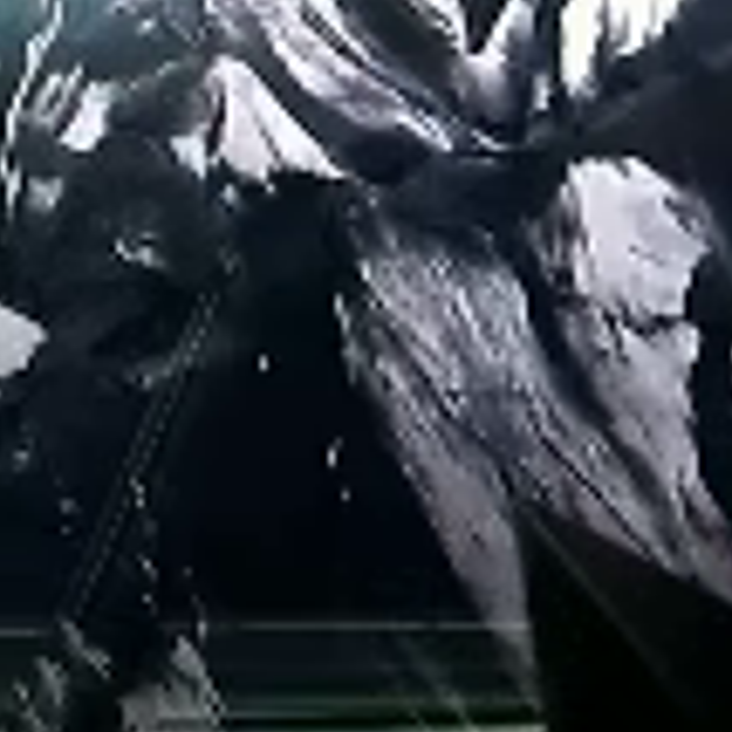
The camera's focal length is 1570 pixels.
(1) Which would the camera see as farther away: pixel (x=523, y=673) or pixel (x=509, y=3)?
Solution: pixel (x=523, y=673)
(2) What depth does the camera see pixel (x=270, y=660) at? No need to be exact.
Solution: 14 inches
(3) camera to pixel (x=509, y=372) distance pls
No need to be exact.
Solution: 12 inches
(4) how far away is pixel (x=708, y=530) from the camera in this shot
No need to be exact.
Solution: 13 inches
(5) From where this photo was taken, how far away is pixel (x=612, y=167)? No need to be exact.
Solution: 11 inches
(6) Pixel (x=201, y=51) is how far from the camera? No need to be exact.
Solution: 11 inches
